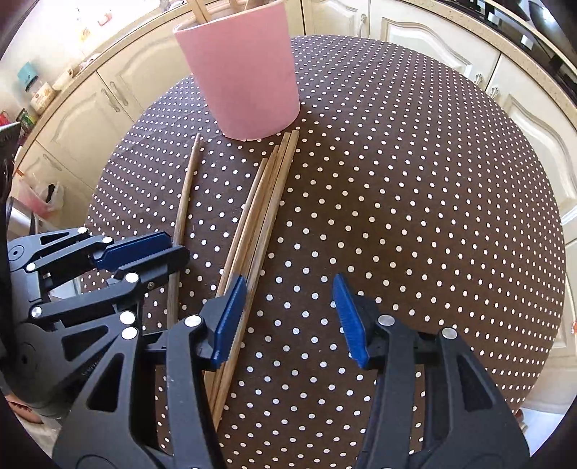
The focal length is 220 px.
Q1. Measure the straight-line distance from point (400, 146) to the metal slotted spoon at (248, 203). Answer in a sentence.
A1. I can't find the metal slotted spoon in this picture.

Q2. Work out how far point (235, 268) is from the camera's viewpoint. Tell me briefly.
A2. 5.2 inches.

